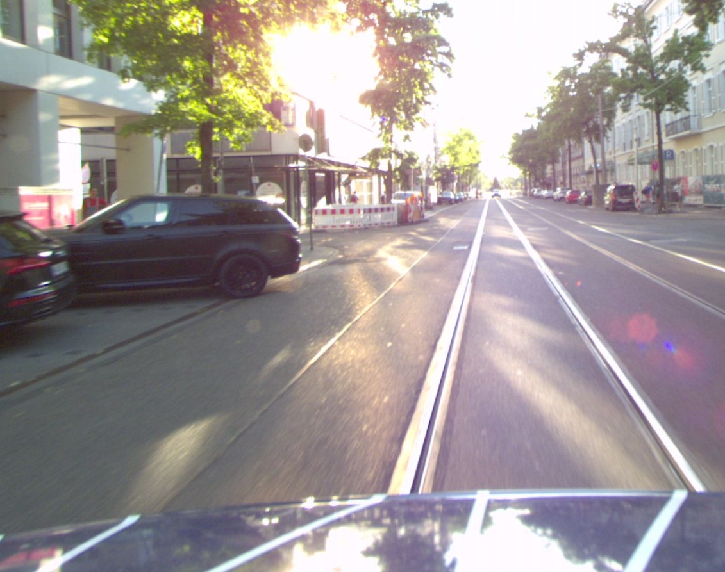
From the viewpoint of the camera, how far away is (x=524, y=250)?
1552 cm

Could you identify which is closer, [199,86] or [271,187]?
[199,86]

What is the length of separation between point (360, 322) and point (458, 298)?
1957 mm

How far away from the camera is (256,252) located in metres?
10.4

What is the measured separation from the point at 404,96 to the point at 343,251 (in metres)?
12.9

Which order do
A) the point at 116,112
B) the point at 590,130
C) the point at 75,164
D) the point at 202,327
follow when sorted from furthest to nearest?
the point at 590,130 → the point at 75,164 → the point at 116,112 → the point at 202,327

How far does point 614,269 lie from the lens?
36.3ft

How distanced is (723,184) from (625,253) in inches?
818

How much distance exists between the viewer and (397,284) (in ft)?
36.0

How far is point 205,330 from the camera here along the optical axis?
879 centimetres

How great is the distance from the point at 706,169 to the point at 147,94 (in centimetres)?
3195

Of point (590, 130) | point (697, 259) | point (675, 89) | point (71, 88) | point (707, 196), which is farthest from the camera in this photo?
point (590, 130)

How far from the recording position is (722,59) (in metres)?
28.5

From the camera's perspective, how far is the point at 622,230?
20562 mm

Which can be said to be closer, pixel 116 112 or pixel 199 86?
pixel 199 86

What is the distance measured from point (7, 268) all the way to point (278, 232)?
419 cm

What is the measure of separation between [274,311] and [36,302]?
3082 millimetres

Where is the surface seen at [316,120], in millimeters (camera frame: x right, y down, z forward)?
(-2251, -9049, 32058)

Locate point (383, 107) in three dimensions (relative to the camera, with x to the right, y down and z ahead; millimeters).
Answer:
(1256, -9280, 29892)

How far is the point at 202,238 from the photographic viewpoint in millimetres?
10115

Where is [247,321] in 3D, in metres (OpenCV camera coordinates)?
(-1.52, 0.45, 9.13)

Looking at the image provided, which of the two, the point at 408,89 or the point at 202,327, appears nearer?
the point at 202,327

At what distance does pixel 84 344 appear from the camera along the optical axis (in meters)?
8.49
